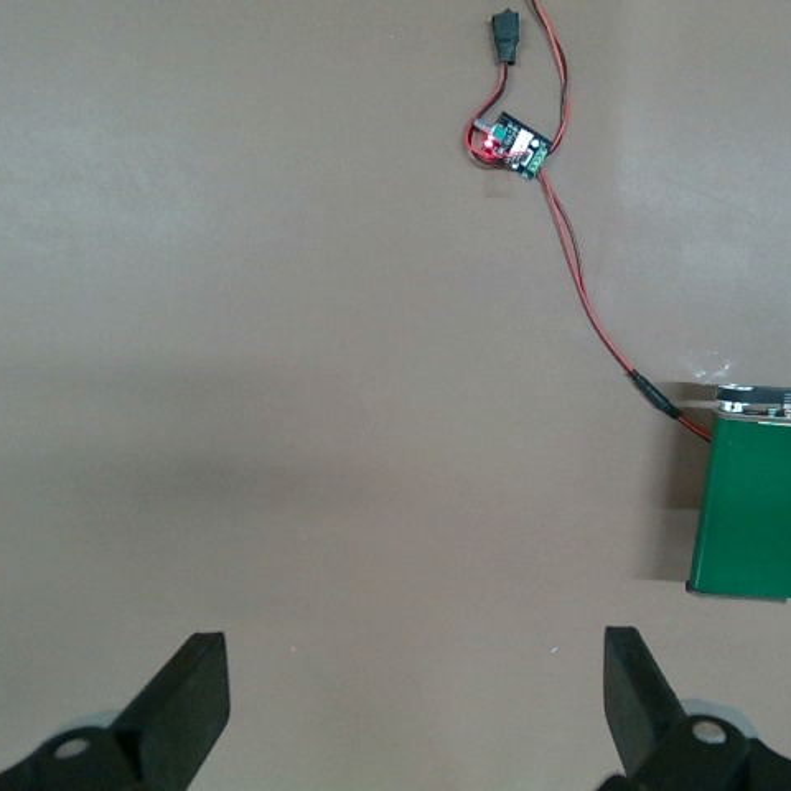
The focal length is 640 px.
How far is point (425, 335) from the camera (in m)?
0.56
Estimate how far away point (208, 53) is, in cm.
51.2
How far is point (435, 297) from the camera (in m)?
0.55
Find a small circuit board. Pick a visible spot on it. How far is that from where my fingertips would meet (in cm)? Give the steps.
Where the fingertips would meet: pixel (419, 644), depth ≈ 16.4 cm
Small circuit board: pixel (514, 144), depth ≈ 51.9 cm
Forward = object depth − fingertip depth = 51.9 − 16.4 = 35.5 cm
Right of the fingertips ≈ 5.5 cm
Down from the fingertips ≈ -27.3 cm
Straight-line distance = √(forward² + right² + down²) = √(35.5² + 5.5² + (-27.3)²) = 45.1 cm
